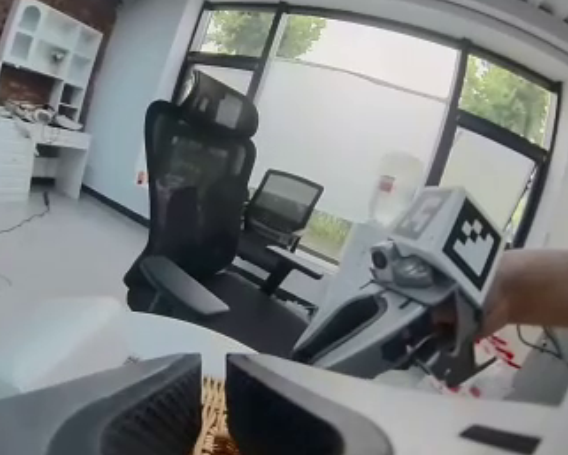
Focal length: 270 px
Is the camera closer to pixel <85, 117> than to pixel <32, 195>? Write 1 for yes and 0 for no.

0

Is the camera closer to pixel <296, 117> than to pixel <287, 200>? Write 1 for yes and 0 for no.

0

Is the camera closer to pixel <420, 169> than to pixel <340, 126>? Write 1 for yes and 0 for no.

1

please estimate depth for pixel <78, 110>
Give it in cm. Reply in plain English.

Pixel <78, 110> is at a depth of 219 cm.

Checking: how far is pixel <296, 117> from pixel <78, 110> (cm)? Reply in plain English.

The distance separating pixel <296, 117> and pixel <78, 110> is roughly 236 cm.

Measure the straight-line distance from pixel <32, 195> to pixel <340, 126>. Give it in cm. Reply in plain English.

Pixel <340, 126> lies at a distance from pixel <32, 195> of about 307 cm.

